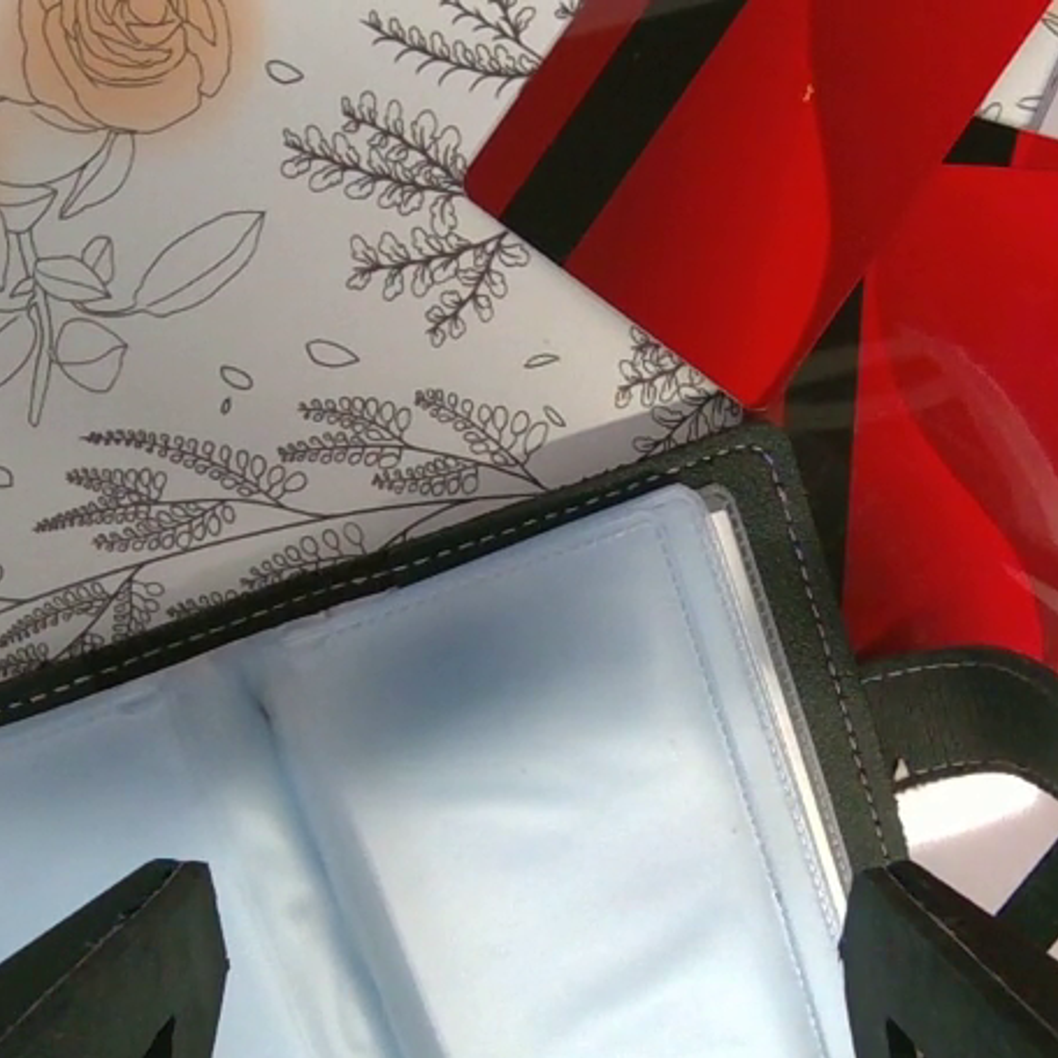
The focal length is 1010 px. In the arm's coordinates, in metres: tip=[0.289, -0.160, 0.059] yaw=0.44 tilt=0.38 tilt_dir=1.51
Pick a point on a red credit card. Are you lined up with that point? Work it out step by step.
Red credit card: at (722, 138)
Where the gripper would land: (482, 780)
Error right in the image ≈ 0.037 m
Error up in the image ≈ 0.088 m
Image right, in the arm's axes = (cos(yaw), sin(yaw)) = (cos(0.44), sin(0.44)) = (0.905, 0.426)
Image up, in the arm's axes = (-sin(yaw), cos(yaw)) = (-0.426, 0.905)
Move = error right · image right + error up · image up = 0.037 · (0.905, 0.426) + 0.088 · (-0.426, 0.905) = (-0.004, 0.095) m
Goal = tip + move = (0.289, -0.160) + (-0.004, 0.095) = (0.285, -0.065) m
Distance to move = √((-0.004)² + 0.095²) = 0.095 m
Lined up (within 0.02 m)? 0.095 ≥ 0.02, so no
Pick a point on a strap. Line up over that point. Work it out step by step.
Strap: at (975, 713)
Where the gripper would land: (482, 780)
Error right in the image ≈ 0.076 m
Error up in the image ≈ 0.004 m
Image right, in the arm's axes = (cos(yaw), sin(yaw)) = (cos(0.44), sin(0.44)) = (0.905, 0.426)
Image up, in the arm's axes = (-sin(yaw), cos(yaw)) = (-0.426, 0.905)
Move = error right · image right + error up · image up = 0.076 · (0.905, 0.426) + 0.004 · (-0.426, 0.905) = (0.067, 0.036) m
Goal = tip + move = (0.289, -0.160) + (0.067, 0.036) = (0.356, -0.124) m
Distance to move = √(0.067² + 0.036²) = 0.076 m
Lined up before the move (within 0.02 m)? 0.076 ≥ 0.02, so no
